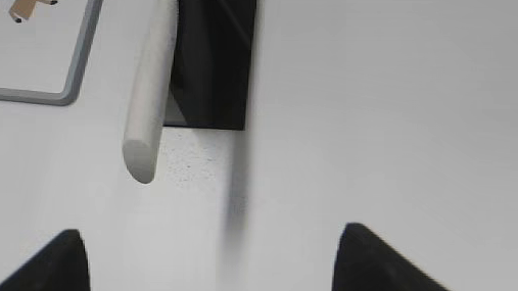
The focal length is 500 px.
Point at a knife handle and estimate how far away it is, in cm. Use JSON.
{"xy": [149, 79], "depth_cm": 29.2}
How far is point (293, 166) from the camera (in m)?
0.417
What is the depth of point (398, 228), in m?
0.389
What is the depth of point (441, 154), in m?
0.402
